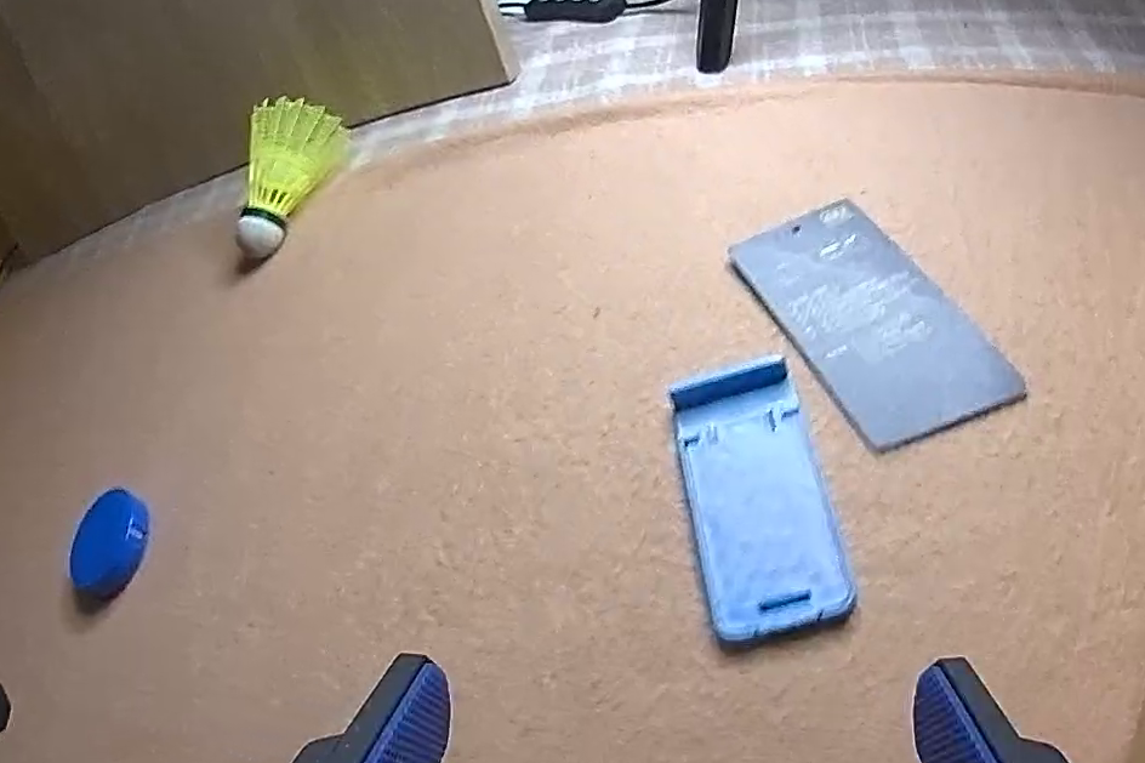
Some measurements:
A tray lid slides in from the camera's right side. Which is hidden last: the shuttlecock or the blue lid?

the blue lid

Project the centers of the grey card at (873,340) and the shuttlecock onto the image's horizontal axis. Which end of the resulting interval, right or left, comes from the grey card at (873,340)?

right

By the rule that equal-sized things look smaller with distance, which of two equal-sized objects at these positions would seem largest, the shuttlecock or the grey card at (873,340)?

the grey card

Supposing the image were spun a quarter turn twice, would the grey card at (873,340) lie to the right or left of the blue lid?

left

Scanning the photo from top to bottom, do you reach the grey card at (873,340) after the blue lid?

no

